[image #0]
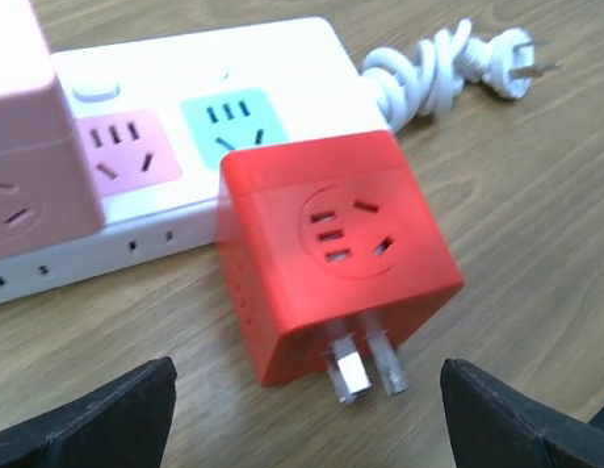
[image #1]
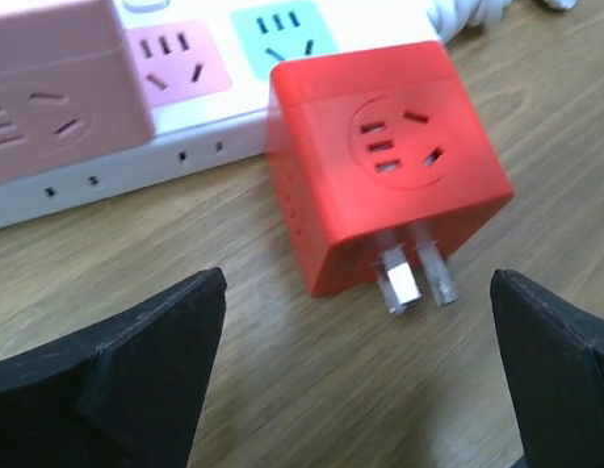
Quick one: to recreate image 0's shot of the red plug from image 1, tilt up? Yes.
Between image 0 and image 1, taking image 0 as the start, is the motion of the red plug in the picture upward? Yes.
